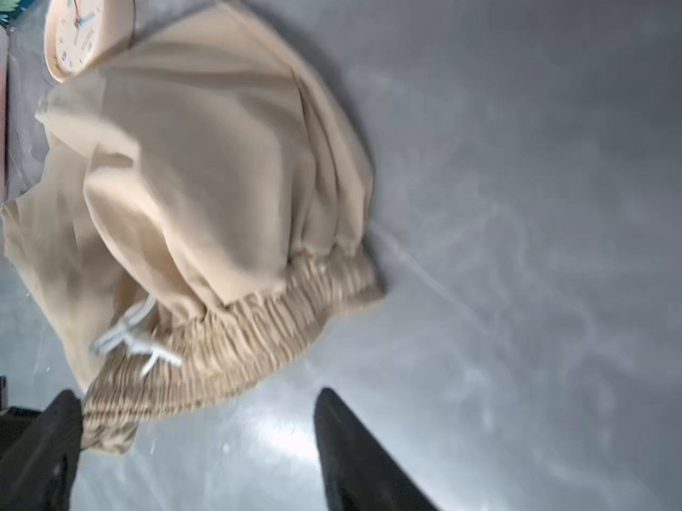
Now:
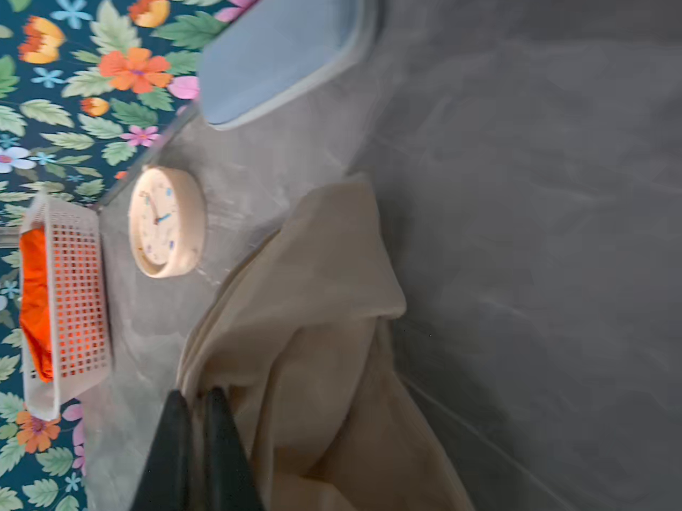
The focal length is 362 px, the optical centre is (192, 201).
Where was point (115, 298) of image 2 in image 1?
[17, 128]
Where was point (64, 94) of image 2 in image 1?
out of view
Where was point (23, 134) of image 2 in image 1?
out of view
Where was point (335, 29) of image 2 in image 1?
out of view
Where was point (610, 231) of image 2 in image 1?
[490, 8]
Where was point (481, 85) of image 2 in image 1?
out of view
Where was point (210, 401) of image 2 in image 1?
on the gripper
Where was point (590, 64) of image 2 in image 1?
out of view
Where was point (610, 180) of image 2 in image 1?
out of view
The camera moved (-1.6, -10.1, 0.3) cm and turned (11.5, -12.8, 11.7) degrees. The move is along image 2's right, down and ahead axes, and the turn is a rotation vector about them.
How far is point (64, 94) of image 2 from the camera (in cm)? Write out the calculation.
In image 1: out of view, so can't triangulate
Estimated depth ~ 42.0 cm
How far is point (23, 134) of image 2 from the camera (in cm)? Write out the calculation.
In image 1: out of view, so can't triangulate
Estimated depth ~ 48.4 cm
